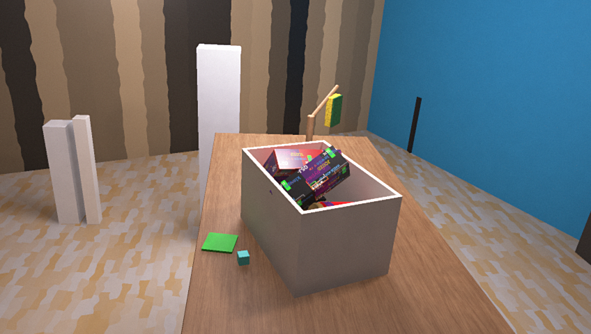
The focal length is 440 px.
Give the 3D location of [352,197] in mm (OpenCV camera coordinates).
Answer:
(156, 82, 1184)

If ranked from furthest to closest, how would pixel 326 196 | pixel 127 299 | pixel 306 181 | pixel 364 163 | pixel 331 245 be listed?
1. pixel 127 299
2. pixel 364 163
3. pixel 326 196
4. pixel 306 181
5. pixel 331 245

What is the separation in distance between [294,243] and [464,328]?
0.408m

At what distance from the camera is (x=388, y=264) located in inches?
42.49

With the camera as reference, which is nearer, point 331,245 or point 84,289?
point 331,245

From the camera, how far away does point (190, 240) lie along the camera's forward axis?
2.783 m

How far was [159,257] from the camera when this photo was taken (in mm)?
2595

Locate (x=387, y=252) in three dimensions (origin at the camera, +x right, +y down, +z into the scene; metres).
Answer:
(0.225, 0.210, 1.060)

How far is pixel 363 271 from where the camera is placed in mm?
1049

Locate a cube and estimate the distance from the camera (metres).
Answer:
(242, 257), 1.072 metres

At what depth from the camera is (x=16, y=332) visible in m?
2.004

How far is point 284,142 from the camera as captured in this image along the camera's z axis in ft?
6.219

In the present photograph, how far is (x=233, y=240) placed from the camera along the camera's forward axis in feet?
3.835

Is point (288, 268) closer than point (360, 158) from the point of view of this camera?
Yes

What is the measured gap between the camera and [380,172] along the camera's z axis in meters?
1.669

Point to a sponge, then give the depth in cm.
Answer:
(333, 110), 147.7 cm

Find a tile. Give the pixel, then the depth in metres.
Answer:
(219, 243), 1.153 metres

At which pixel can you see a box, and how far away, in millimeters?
[316,177], 1036 millimeters

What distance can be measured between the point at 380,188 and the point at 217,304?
1.528 feet

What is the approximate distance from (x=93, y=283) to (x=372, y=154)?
1.650 metres

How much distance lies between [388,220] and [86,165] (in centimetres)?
226.6
